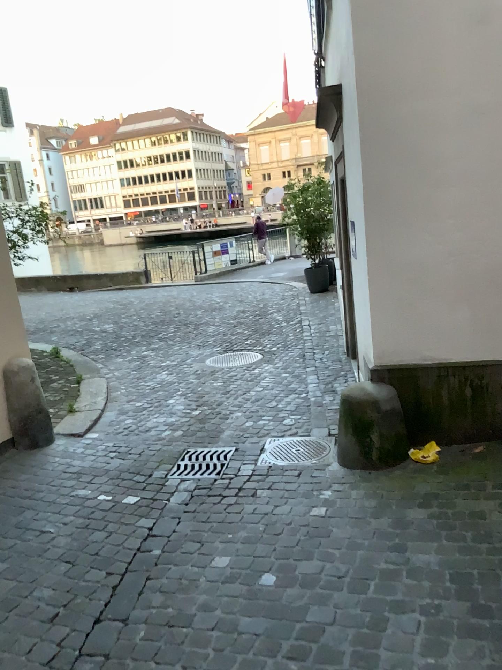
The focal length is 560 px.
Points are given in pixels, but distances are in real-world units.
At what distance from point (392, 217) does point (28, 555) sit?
9.04ft

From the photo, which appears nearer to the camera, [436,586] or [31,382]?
[436,586]

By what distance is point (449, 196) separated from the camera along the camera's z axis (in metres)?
3.29

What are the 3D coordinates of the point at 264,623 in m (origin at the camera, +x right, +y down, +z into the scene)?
(0.05, 1.13, 2.14)

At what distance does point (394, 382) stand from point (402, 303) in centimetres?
52

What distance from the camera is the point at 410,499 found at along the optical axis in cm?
294

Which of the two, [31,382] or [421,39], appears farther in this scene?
[31,382]

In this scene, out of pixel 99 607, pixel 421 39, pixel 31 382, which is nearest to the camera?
pixel 99 607

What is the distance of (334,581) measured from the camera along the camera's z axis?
7.66ft

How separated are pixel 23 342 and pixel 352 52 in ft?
10.4

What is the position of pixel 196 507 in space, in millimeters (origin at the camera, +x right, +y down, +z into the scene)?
(-313, 1047, 3240)

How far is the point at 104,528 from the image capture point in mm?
3055

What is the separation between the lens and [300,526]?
284cm

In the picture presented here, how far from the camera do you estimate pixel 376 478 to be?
129 inches

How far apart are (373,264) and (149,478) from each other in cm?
203

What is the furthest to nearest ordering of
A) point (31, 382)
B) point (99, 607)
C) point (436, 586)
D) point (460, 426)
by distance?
point (31, 382) > point (460, 426) > point (99, 607) > point (436, 586)

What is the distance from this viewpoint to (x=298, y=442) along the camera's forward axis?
13.7ft

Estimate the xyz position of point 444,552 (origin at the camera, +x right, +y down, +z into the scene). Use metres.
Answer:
(0.85, 0.97, 2.42)

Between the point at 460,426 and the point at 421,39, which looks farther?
the point at 460,426

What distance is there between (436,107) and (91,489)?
3.12m

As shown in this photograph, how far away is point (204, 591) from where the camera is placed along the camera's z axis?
7.87ft

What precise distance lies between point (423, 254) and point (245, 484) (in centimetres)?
180

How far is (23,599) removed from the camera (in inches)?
96.8
